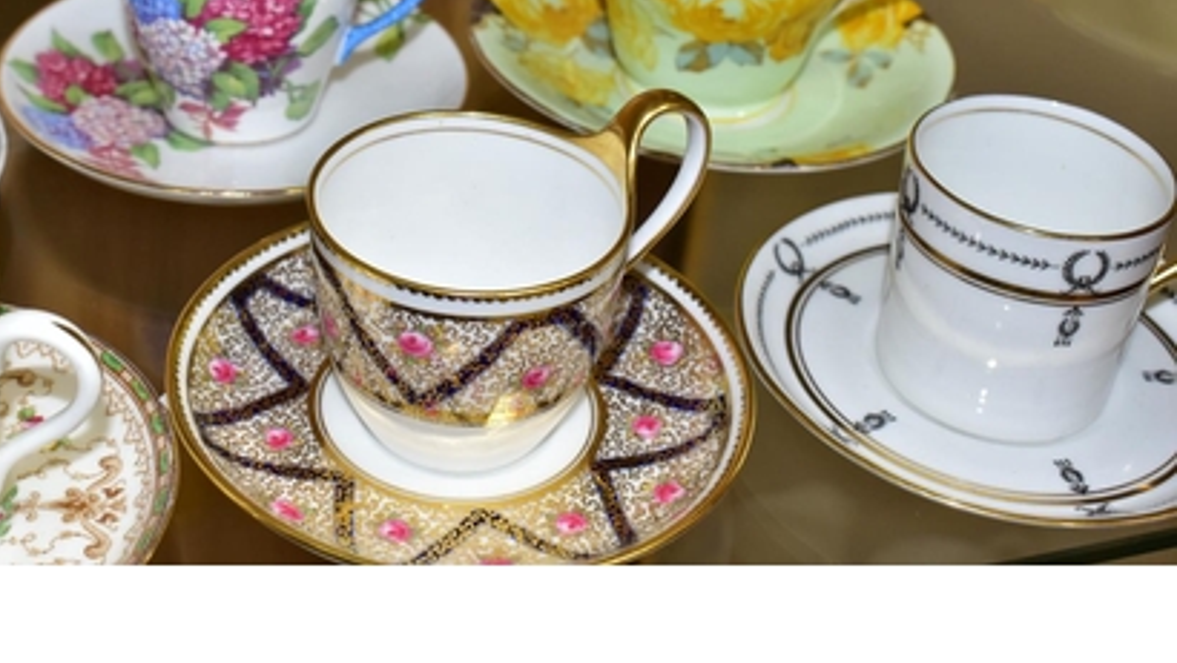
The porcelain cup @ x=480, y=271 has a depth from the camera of fifty-eight centimetres.
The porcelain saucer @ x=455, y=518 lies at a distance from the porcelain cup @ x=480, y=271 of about six centimetres.
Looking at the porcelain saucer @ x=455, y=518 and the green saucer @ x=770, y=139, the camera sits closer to the porcelain saucer.
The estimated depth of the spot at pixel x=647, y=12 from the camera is sixty-four centimetres.
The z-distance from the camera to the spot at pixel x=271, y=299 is fifty-eight centimetres.
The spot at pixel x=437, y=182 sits fifty-eight centimetres from the camera.
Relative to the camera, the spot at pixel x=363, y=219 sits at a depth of fifty-seven centimetres.
